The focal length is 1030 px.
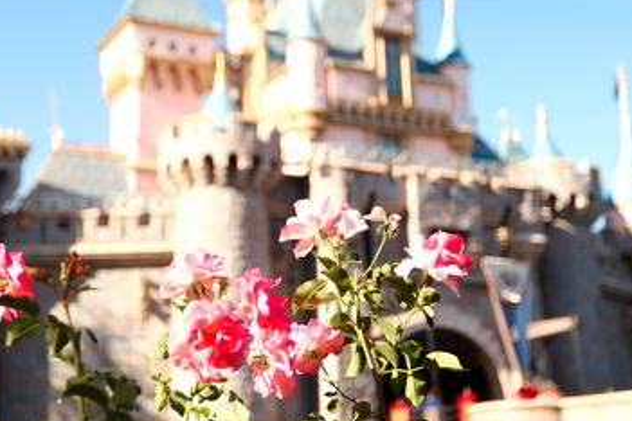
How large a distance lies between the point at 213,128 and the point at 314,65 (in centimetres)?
446

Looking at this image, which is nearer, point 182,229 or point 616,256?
point 182,229

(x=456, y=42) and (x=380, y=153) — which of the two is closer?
(x=380, y=153)

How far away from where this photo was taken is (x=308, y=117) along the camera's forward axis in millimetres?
22765

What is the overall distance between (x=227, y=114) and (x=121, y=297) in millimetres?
4426

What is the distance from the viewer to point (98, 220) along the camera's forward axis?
2021cm

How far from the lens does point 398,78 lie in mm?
24572

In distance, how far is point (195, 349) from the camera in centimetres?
271

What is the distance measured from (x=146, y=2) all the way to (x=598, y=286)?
1322 centimetres

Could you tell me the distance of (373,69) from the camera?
947 inches

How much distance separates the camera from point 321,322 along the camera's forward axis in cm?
291

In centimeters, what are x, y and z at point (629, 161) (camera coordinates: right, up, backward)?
(883, 140, -2893)

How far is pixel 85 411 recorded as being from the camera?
2.30 m

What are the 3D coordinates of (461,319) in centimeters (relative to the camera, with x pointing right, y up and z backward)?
(294, -219, -2083)

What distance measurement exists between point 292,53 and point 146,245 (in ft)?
19.6

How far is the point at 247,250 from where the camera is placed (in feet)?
63.4

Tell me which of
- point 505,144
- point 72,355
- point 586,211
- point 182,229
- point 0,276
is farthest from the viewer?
point 505,144

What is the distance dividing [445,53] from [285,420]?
11.0m

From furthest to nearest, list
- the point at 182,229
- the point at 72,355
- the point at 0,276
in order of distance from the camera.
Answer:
the point at 182,229 → the point at 0,276 → the point at 72,355

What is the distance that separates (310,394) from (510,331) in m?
4.04

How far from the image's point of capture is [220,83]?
22637 mm

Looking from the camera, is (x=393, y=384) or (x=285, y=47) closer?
(x=393, y=384)

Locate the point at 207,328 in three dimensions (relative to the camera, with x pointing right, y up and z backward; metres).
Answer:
(-0.28, -0.30, -2.68)
